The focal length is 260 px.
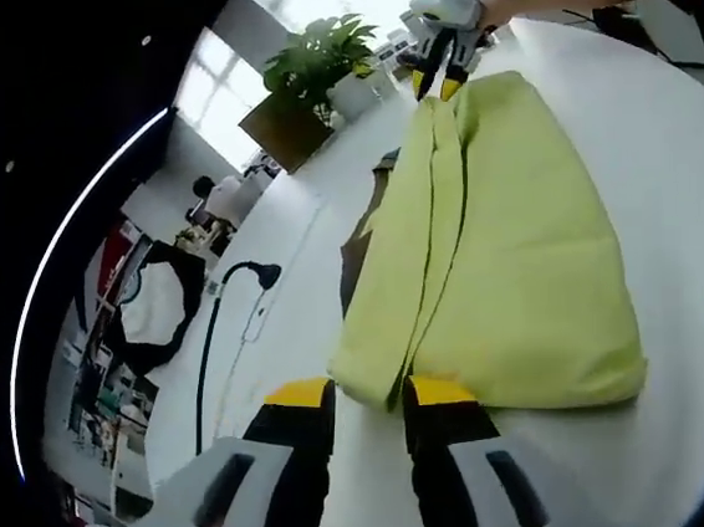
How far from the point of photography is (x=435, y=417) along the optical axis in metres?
0.075

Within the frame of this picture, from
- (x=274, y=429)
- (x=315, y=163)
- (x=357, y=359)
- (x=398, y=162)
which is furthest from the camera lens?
(x=315, y=163)

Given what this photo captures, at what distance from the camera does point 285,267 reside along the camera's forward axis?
340mm

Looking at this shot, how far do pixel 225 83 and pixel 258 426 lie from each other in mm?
3665

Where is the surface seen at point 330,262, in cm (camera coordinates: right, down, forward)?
(-2.2, -0.1, 26.4)

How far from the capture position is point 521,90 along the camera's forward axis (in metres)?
0.193

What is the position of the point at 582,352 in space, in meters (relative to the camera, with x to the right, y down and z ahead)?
(0.090, 0.036, 0.069)

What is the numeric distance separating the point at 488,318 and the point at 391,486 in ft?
0.320

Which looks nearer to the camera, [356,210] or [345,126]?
[356,210]

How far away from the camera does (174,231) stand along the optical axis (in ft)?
13.026

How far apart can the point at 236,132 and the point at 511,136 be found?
3831mm

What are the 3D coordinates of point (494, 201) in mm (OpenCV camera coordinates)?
(93, -41, 150)

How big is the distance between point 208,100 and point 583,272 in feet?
13.334

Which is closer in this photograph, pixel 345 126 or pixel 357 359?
pixel 357 359

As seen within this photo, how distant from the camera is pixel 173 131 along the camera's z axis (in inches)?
130.61

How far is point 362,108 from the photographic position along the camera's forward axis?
708 mm

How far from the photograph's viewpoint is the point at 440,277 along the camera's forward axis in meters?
0.144

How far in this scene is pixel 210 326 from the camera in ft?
0.886

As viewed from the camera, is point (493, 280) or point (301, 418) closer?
point (301, 418)

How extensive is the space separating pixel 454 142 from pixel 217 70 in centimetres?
356.2

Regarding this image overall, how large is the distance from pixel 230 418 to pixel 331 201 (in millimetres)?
312

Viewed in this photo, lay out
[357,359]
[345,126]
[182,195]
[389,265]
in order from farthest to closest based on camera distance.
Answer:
[182,195] > [345,126] > [389,265] > [357,359]

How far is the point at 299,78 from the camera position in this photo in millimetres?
631
